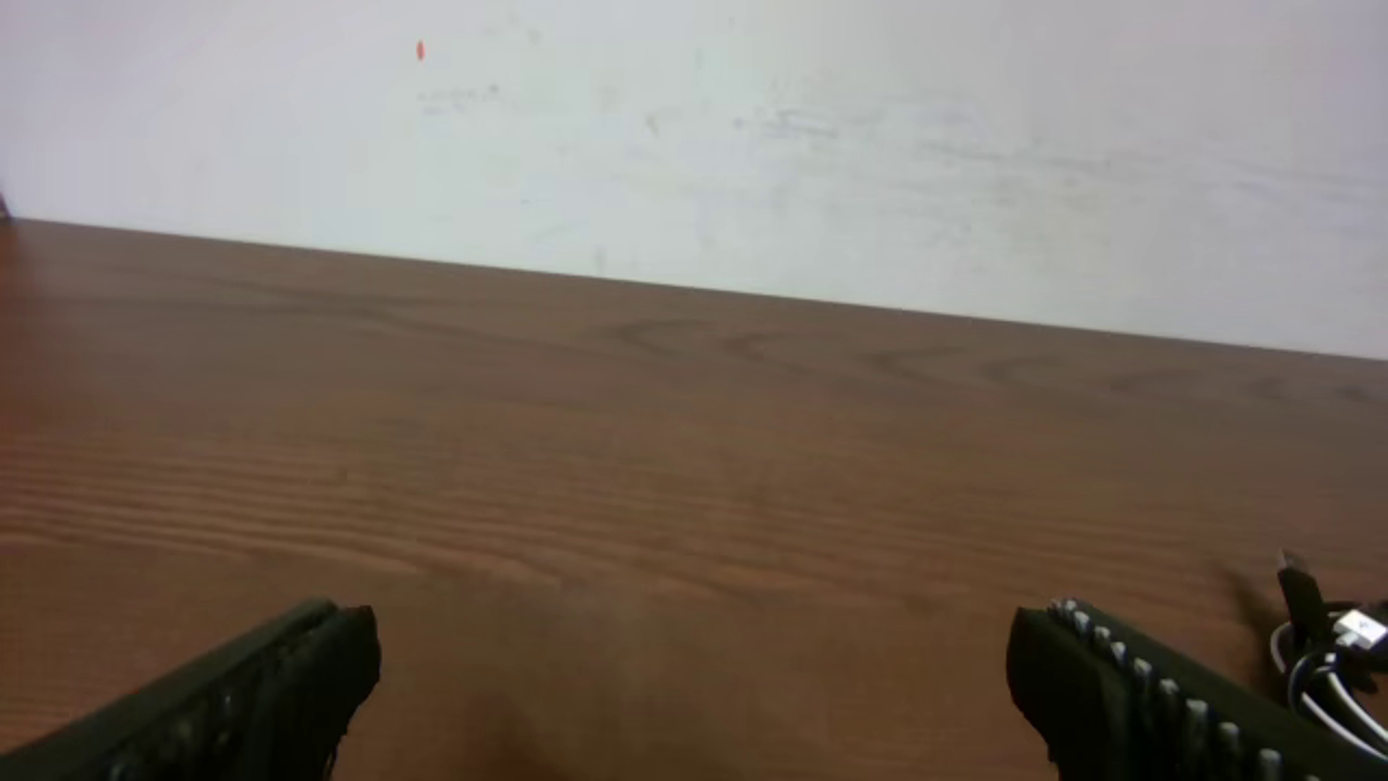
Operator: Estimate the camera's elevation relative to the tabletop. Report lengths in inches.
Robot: 9.8 in
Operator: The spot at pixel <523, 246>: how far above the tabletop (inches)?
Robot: 0.8 in
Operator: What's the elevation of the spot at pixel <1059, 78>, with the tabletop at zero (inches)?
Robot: 7.9 in
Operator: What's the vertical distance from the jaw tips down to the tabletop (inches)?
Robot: 6.7 in
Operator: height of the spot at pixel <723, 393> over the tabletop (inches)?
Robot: 0.0 in
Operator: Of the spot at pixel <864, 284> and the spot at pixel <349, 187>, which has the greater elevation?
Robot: the spot at pixel <349, 187>
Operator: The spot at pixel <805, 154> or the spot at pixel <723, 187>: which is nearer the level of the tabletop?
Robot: the spot at pixel <723, 187>
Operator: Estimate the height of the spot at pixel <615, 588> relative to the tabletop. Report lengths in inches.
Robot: 0.0 in
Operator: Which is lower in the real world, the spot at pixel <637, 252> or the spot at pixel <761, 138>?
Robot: the spot at pixel <637, 252>
